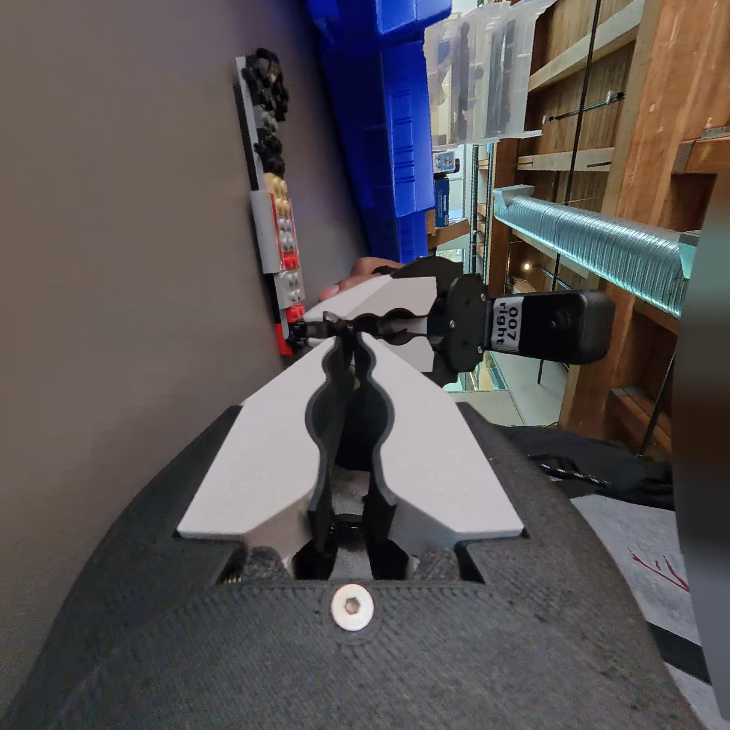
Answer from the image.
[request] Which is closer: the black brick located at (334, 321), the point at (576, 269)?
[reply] The black brick located at (334, 321).
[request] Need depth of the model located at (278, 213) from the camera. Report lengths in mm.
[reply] 151 millimeters.
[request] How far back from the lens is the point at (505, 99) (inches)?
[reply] 56.5 inches.
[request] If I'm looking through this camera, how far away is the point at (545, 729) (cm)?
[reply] 4.0 centimeters.
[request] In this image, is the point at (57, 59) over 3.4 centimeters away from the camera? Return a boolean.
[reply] True
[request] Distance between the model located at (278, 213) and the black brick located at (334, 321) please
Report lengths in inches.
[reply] 2.1 inches.
